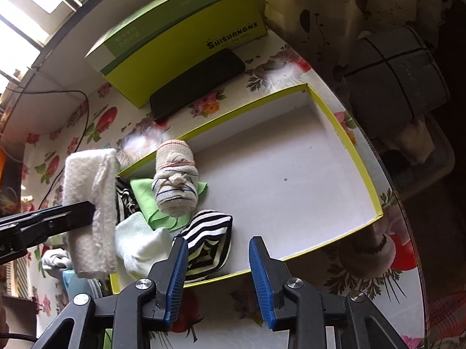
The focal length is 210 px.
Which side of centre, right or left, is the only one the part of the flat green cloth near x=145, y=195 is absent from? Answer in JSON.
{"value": "right"}
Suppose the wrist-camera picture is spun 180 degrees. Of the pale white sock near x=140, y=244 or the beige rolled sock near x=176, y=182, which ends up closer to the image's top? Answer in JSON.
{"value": "the pale white sock"}
